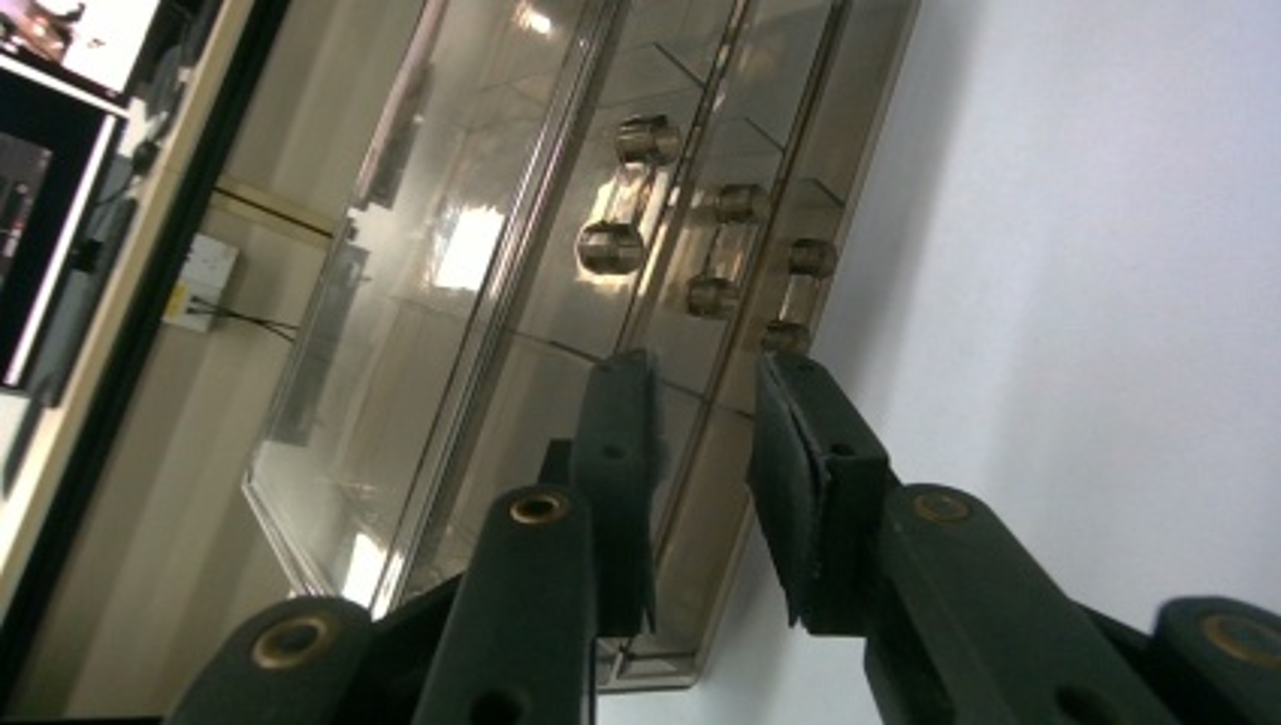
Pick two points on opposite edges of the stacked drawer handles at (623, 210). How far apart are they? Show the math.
Actual span ≈ 3.6 cm
Opposite edges: (604, 273), (654, 115)
Apparent span = √((654 - 604)² + (273 - 115)²) = 166 px
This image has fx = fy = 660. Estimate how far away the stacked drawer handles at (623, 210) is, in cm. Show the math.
Distance from the camera = focal length · actual span / apparent span = 660 · 3.6 / 166 = 14.3 cm
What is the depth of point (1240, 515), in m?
0.126
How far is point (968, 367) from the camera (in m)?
0.168
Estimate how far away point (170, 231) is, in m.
0.977
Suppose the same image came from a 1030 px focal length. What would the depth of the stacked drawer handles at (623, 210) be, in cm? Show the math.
Distance from the camera = focal length · actual span / apparent span = 1030 · 3.6 / 166 = 22.3 cm
